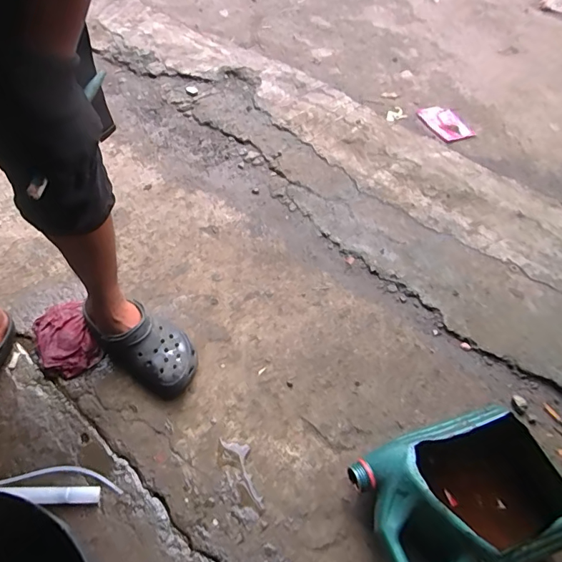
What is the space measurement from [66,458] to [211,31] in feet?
4.803

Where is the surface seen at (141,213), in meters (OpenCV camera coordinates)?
(-0.353, -0.170, 1.042)

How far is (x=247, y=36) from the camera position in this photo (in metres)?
1.529

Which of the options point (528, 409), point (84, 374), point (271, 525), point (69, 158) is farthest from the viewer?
point (528, 409)

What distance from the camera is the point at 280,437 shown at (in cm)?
79.8

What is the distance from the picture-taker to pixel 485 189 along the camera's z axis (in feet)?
3.895

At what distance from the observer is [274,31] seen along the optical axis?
5.097ft

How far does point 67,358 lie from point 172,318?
21.5 cm

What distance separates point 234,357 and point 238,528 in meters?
0.279

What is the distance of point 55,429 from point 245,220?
24.30 inches

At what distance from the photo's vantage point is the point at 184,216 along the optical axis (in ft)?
3.490

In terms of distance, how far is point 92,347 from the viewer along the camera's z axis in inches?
32.51

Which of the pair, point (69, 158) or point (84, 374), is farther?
point (84, 374)

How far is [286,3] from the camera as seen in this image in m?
1.673

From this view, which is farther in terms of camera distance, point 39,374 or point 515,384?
point 515,384

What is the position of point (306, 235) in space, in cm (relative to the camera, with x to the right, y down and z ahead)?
(5.7, -11.6, 109.5)

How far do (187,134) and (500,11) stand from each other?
1.481 m

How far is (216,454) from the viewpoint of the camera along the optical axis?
2.511 ft

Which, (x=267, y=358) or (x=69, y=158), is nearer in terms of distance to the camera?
(x=69, y=158)

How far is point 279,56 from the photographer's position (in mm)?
1479

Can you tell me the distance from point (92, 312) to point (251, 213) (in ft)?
1.582

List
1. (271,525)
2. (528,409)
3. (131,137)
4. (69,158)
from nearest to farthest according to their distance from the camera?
(69,158) → (271,525) → (528,409) → (131,137)

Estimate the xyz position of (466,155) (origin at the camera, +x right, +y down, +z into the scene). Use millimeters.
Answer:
(516, -363, 1297)
